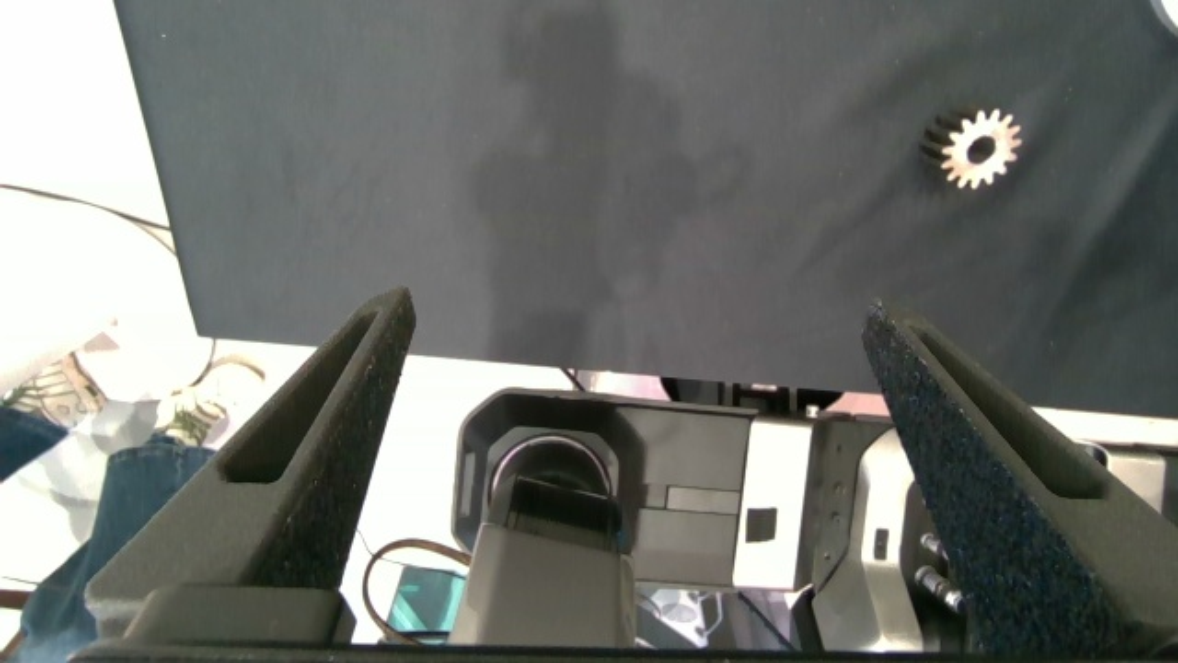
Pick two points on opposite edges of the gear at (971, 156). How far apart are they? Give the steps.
Real size ≈ 4.1 cm
Edge pixels: (968, 113), (975, 189)
Size in the image = √((975 − 968)² + (189 − 113)²) = 76 px
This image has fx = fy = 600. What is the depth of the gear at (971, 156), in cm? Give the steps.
Depth = focal length × real size ÷ size in the image = 600 × 4.1 ÷ 76 = 32.4 cm
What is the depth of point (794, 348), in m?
0.41
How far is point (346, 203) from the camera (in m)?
0.36
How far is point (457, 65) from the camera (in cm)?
32.4
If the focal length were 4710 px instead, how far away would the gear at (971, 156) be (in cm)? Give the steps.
Depth = focal length × real size ÷ size in the image = 4710 × 4.1 ÷ 76 = 254.1 cm
